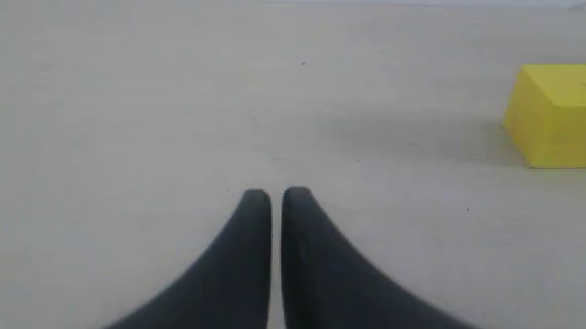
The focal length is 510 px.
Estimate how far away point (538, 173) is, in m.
0.398
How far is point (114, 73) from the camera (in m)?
0.495
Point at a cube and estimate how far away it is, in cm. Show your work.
Position in the image: (555, 121)
Edge pixels: (556, 65), (556, 167)
Apparent size = 167 - 65 = 102 px
Real size ≈ 8.2 cm
Distance = focal length × real size / apparent size = 510 × 8.2 / 102 = 41.0 cm
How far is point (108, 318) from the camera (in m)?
0.281
